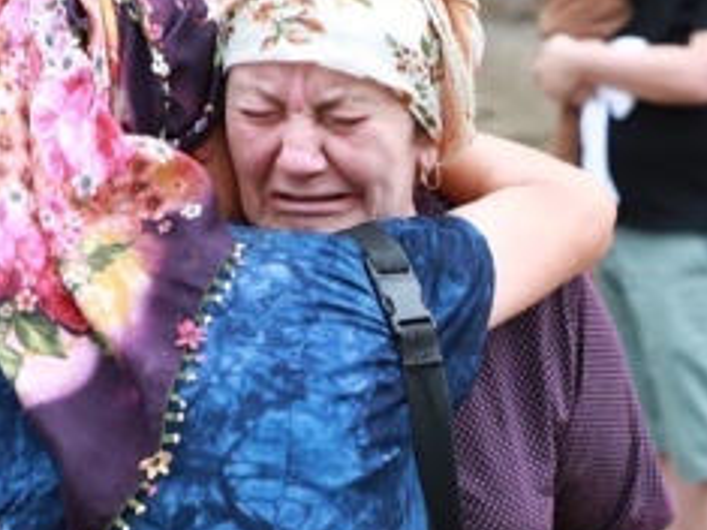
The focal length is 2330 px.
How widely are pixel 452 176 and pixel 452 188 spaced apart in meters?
0.01

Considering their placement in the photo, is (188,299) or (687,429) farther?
(687,429)

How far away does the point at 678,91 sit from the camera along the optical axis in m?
4.64

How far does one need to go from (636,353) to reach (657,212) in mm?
313

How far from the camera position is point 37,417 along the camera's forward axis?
1.77 m

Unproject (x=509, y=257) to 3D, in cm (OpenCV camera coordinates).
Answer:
(14, -1, 203)

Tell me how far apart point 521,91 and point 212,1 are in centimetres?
1338

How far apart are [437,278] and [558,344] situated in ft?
0.91

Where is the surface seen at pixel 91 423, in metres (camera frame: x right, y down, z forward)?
(-0.19, 0.12, 1.76)

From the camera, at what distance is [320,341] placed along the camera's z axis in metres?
1.80

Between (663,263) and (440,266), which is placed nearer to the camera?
(440,266)

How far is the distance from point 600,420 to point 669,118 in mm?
2610

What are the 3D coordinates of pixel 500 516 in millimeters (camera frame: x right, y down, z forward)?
(131, 223, 2065)

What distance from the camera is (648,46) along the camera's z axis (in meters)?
4.71

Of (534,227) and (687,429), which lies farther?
(687,429)

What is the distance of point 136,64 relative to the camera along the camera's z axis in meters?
1.94

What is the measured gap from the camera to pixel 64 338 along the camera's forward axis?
179cm

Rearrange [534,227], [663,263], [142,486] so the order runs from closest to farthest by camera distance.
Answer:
[142,486], [534,227], [663,263]

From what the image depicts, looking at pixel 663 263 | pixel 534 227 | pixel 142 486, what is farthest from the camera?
pixel 663 263

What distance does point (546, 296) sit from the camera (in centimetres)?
212

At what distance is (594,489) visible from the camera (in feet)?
7.29

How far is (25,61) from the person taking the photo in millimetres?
1835

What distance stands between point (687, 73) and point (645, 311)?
511 millimetres
